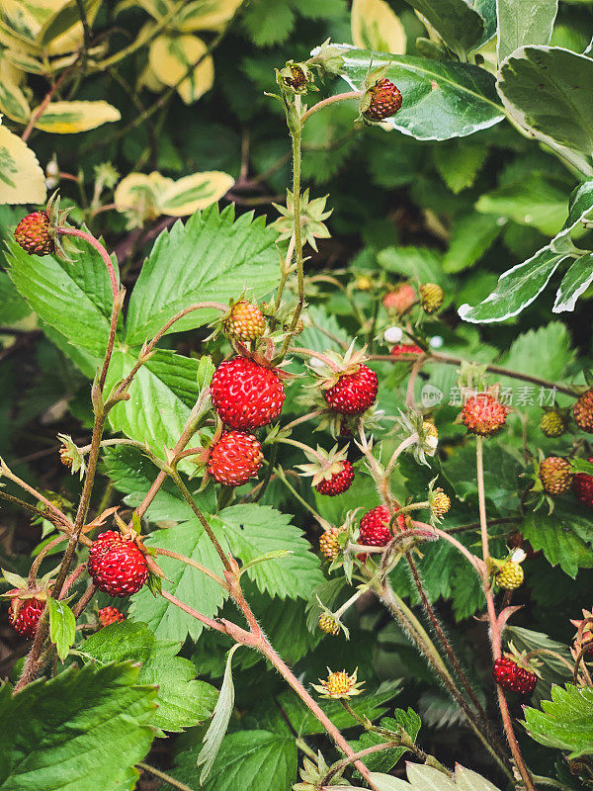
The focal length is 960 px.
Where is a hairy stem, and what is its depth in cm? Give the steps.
Position in the image: (331, 102)
Opposite edges: (300, 117), (363, 91)
Apparent size = √((363 − 300)² + (117 − 91)²) = 68 px
True size ≈ 1.3 cm
Distance = focal length × true size ÷ apparent size = 960 × 1.3 ÷ 68 = 18.4 cm
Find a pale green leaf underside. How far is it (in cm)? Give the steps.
Position in the image: (430, 94)
Opposite edges: (341, 54), (501, 120)
Apparent size = √((501 − 341)² + (120 − 54)²) = 173 px
True size ≈ 4.0 cm
Distance = focal length × true size ÷ apparent size = 960 × 4.0 ÷ 173 = 22.2 cm
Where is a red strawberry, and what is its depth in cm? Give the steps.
Position in the image: (246, 394)
Opposite edges: (215, 372), (277, 415)
Apparent size = √((277 − 215)² + (415 − 372)²) = 75 px
True size ≈ 1.4 cm
Distance = focal length × true size ÷ apparent size = 960 × 1.4 ÷ 75 = 17.9 cm
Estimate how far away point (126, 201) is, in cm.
27.9
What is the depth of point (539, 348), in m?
0.298
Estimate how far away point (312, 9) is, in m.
0.326
